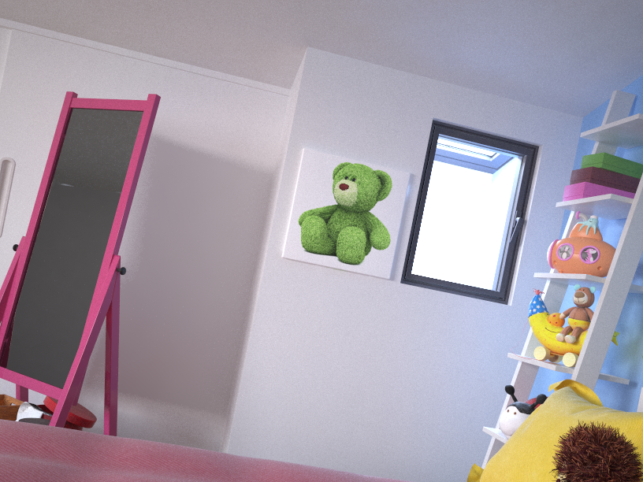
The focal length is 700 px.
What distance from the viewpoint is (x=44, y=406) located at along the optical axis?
2632 millimetres

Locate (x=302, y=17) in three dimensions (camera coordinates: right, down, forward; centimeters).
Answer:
(-7, -82, 264)

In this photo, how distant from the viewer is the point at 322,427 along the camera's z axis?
2.78 m

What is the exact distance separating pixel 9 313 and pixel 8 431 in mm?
1228

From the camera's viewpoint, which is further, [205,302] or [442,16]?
[205,302]

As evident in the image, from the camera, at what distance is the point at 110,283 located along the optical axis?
94.8 inches

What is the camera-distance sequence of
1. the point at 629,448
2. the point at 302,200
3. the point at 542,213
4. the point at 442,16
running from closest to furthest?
the point at 629,448, the point at 442,16, the point at 302,200, the point at 542,213

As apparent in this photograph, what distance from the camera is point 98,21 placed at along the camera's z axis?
9.39 feet

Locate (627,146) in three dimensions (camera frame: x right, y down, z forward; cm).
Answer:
(112, -35, 262)

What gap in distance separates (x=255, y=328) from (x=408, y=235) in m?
0.73

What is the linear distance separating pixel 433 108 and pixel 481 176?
36 centimetres

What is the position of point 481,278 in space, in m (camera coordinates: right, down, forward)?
(0.68, 0.16, 2.99)

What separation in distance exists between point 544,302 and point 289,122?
124 cm

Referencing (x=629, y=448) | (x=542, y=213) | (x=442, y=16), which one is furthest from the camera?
(x=542, y=213)

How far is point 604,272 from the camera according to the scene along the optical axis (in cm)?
236

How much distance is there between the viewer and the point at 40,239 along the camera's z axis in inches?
105

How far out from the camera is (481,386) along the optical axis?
9.55 feet

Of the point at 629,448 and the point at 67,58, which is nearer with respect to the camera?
the point at 629,448

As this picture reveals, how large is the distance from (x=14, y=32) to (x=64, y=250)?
1.03m

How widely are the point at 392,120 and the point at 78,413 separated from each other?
1.68 m

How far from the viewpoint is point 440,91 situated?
9.57 feet

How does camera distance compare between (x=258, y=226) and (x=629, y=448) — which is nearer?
(x=629, y=448)

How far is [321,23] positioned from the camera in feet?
8.73
